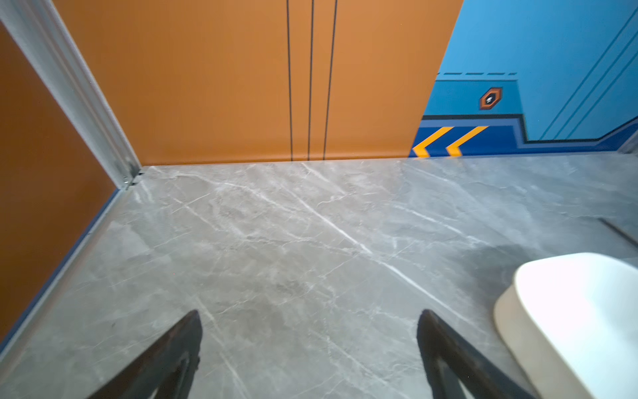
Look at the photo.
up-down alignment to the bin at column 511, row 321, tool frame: Down by 12.5 cm.
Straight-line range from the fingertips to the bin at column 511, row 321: 25.8 cm.
